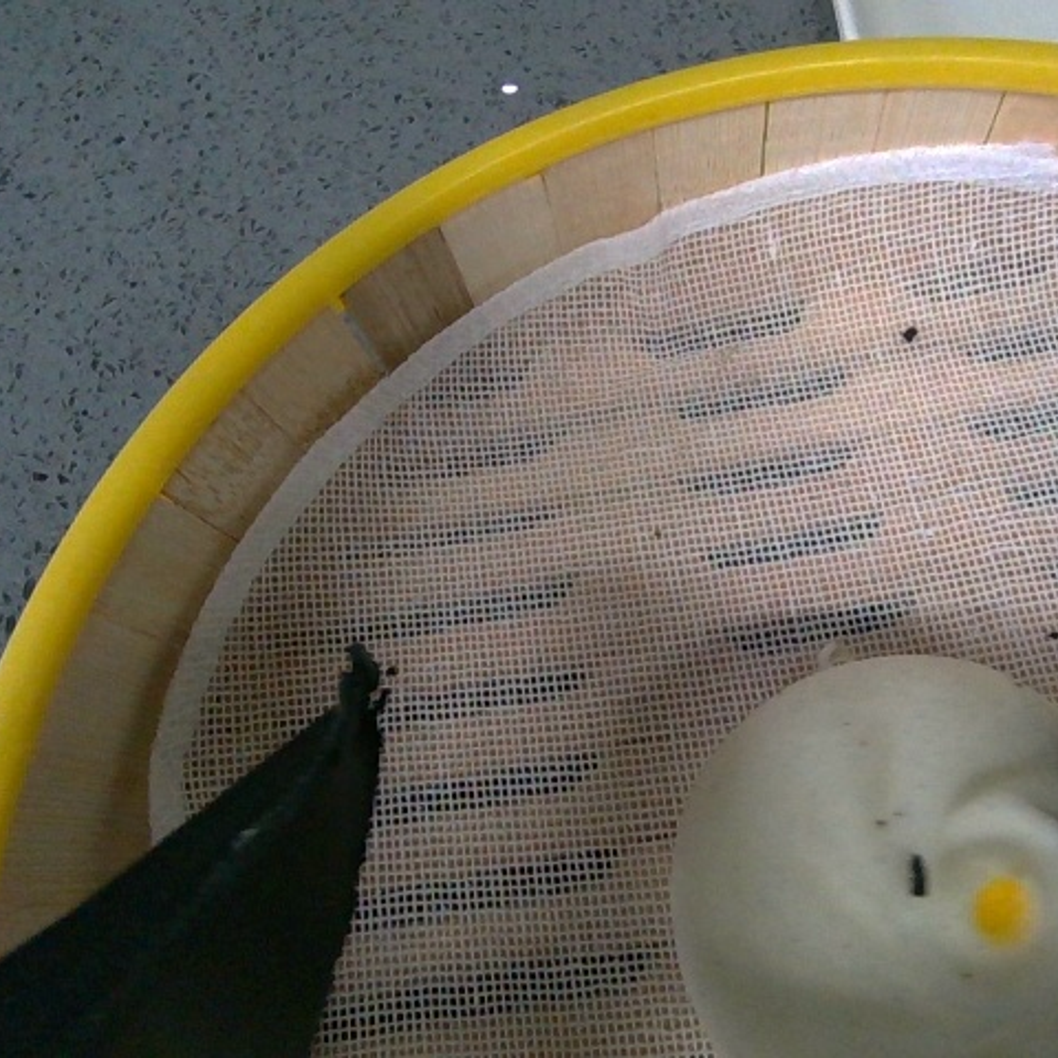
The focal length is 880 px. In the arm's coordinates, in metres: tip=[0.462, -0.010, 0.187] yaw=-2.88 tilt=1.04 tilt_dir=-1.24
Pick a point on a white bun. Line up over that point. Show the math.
White bun: pixel (929, 862)
Going straight down, the gripper lands at: (717, 726)
Offset right in the picture: about 0.020 m
Offset up in the picture: about -0.017 m
Picture right, in the arm's axes = (cos(yaw), sin(yaw)) = (cos(-2.88), sin(-2.88)) = (-0.966, -0.259)
Picture up, in the arm's axes = (-sin(yaw), cos(yaw)) = (0.259, -0.966)
Move = offset right * picture right + offset up * picture up = 0.020 * (-0.966, -0.259) + (-0.017) * (0.259, -0.966) = (-0.024, 0.011) m
Target = tip + move = (0.462, -0.010) + (-0.024, 0.011) = (0.438, 0.001) m
Distance to move = sqrt((-0.024)^2 + 0.011^2) = 0.026 m
Already lined up (within 0.02 m)? 0.026 >= 0.02, so no
